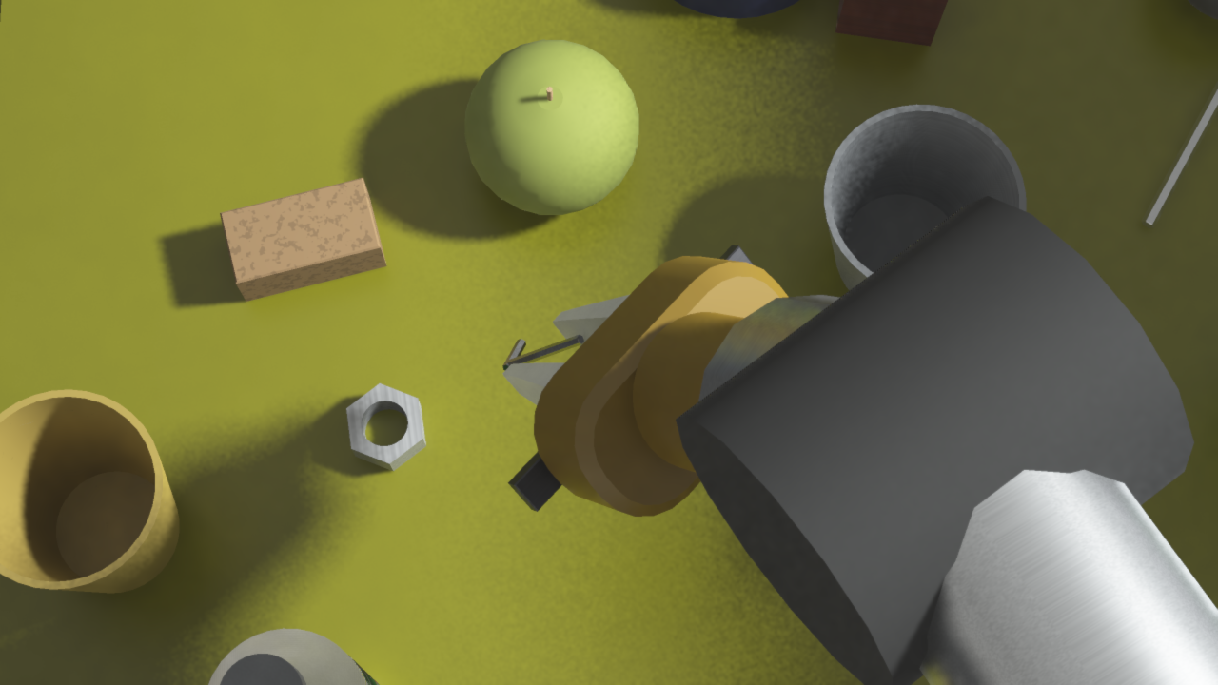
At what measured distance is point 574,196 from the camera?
928 millimetres

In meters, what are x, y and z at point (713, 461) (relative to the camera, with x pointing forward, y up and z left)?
(0.611, -0.035, -0.030)

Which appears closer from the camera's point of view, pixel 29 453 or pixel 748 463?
pixel 748 463

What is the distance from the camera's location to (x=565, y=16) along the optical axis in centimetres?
100.0

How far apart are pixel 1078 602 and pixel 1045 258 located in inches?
3.81

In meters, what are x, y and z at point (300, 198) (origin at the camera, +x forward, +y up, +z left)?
(0.945, 0.065, 0.139)

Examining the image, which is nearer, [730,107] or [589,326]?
[589,326]

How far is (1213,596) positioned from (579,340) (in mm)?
318

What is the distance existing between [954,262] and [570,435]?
0.590 ft

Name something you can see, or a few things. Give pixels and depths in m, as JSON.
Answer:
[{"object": "cup", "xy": [82, 496], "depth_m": 0.936}, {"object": "box", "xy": [303, 240], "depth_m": 0.940}]

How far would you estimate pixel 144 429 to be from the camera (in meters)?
0.85

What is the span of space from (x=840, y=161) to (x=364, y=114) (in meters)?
0.23

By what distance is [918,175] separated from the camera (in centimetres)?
95.6

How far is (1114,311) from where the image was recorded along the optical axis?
0.58 m

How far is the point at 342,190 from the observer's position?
94.6cm

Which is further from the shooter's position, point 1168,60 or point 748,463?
point 1168,60

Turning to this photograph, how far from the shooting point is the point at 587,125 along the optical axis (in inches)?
35.95

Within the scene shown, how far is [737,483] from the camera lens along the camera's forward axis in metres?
0.60
